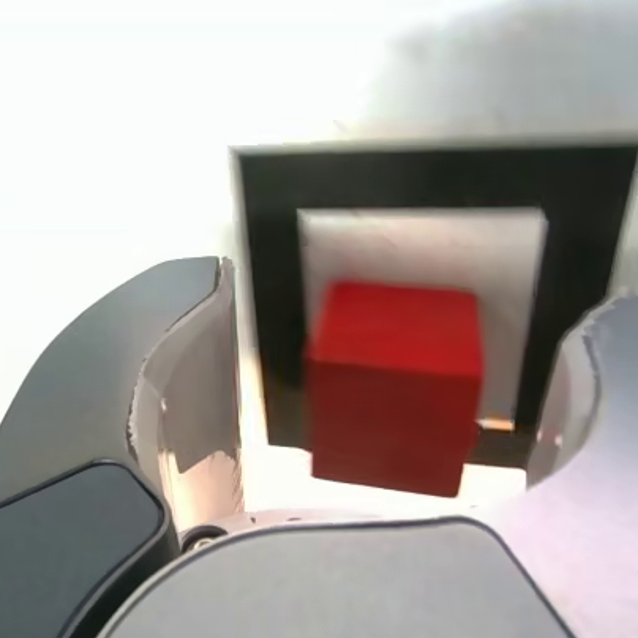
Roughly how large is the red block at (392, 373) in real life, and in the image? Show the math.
Real size ≈ 5.4 cm
Edge pixels: (385, 486), (399, 288)
Size in pixels = √((399 - 385)² + (486 - 288)²) = 198 px
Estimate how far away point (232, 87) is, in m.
0.16
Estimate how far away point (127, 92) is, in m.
0.16
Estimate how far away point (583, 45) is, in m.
0.13
